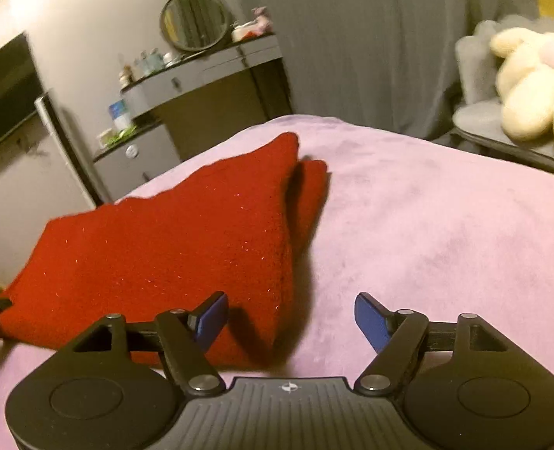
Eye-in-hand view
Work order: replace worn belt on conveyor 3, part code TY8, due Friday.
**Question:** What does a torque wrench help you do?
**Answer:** It helps you tighten a bolt or nut to a set torque.

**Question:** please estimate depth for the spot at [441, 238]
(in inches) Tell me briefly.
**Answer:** Maybe 8.2 inches.

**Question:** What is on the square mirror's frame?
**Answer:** The mirror in the background is round, not square, and nothing is clearly visible on its frame.

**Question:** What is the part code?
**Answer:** The part code is TY8.

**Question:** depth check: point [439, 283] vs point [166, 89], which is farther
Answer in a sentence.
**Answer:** Point [166, 89] is further away.

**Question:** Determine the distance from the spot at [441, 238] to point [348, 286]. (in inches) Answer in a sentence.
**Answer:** It's about 3.5 inches.

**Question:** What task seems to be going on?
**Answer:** Folding or handling a cloth

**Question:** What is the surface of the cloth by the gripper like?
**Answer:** Soft and matte, with folds

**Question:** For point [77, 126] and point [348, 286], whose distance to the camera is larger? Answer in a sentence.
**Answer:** Point [77, 126] is the farther one.

